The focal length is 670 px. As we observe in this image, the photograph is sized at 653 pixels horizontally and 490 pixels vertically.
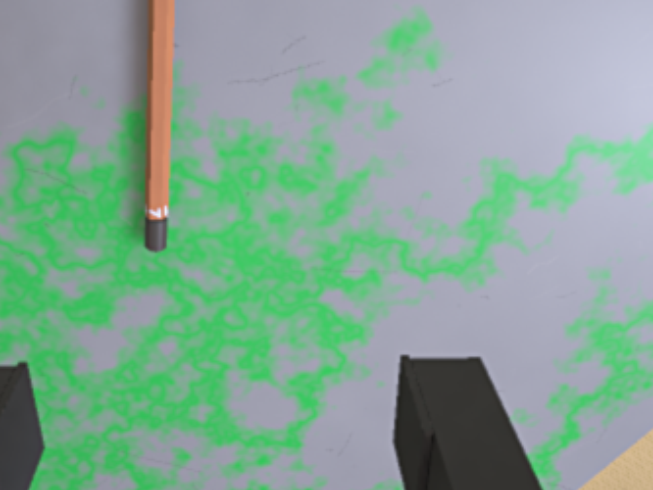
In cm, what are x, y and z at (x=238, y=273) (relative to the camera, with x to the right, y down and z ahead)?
(-3.3, 1.0, 24.8)

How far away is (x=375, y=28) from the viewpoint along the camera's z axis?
0.21m

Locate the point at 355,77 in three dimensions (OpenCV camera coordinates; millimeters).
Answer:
(9, -55, 219)

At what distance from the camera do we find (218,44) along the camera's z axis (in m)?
0.21

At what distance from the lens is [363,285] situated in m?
0.26

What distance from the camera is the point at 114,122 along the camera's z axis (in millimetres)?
214

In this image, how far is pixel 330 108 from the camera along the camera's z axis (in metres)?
0.22

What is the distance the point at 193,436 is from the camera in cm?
28.2

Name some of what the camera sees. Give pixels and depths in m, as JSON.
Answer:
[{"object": "pencil", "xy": [159, 42], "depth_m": 0.196}]

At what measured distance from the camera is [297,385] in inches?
10.90

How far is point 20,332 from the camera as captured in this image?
0.25m
